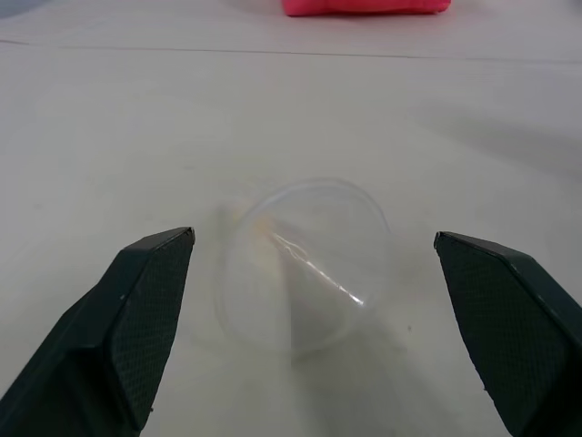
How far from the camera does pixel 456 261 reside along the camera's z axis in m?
0.092

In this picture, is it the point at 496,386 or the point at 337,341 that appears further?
the point at 337,341

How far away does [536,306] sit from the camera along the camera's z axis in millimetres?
63

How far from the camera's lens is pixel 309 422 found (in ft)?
0.386

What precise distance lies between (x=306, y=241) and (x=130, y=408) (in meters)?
0.129

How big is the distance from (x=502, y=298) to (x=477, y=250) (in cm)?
1.3

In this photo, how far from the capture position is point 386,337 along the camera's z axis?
14.2 cm

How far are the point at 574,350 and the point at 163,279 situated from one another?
0.076 meters

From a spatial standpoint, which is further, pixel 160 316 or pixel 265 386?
pixel 265 386

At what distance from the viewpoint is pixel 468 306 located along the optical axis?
0.084 m

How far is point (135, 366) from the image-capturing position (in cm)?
6.4

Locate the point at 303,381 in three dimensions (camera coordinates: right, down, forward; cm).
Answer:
(0.5, 5.9, 13.0)

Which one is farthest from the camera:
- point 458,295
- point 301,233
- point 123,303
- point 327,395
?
point 301,233

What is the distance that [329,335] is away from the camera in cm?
14.5

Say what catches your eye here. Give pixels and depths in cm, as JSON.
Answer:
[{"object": "funnel", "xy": [305, 264], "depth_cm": 17.4}]

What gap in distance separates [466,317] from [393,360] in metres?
0.058

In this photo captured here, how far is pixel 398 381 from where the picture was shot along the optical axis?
0.417ft

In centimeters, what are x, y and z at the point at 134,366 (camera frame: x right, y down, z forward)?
(-2.8, 2.6, 6.4)
